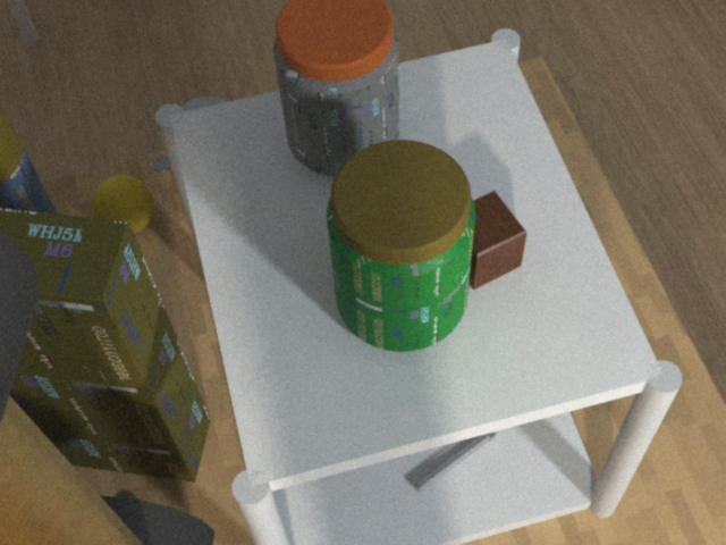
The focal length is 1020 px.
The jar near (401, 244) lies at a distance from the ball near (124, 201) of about 46 centimeters.
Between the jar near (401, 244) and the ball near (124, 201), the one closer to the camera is the jar.
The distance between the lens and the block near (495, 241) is 63 centimeters.
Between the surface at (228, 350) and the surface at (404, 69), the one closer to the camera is the surface at (228, 350).
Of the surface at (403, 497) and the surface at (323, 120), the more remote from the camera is the surface at (403, 497).
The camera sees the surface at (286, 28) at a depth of 64 centimeters.
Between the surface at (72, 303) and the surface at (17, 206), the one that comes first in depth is the surface at (72, 303).
